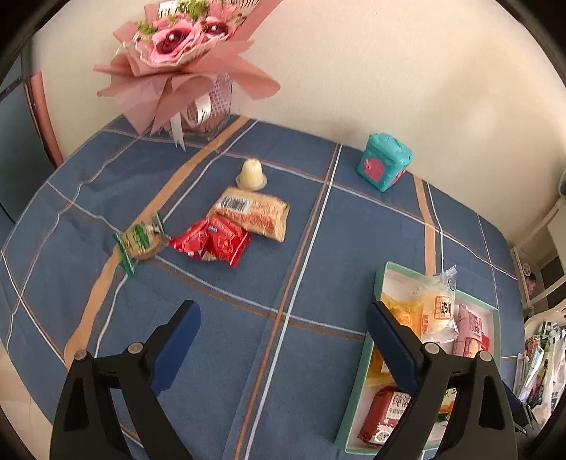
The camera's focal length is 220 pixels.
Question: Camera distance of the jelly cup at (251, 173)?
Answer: roughly 306 millimetres

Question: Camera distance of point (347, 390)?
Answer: roughly 190 millimetres

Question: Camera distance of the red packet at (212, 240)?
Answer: roughly 219 millimetres

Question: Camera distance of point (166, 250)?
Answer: roughly 247 millimetres

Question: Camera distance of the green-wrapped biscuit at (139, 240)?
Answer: roughly 226 millimetres

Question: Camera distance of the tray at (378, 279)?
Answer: roughly 255 millimetres

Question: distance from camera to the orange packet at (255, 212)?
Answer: roughly 260 millimetres

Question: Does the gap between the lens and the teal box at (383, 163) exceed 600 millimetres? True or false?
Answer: false

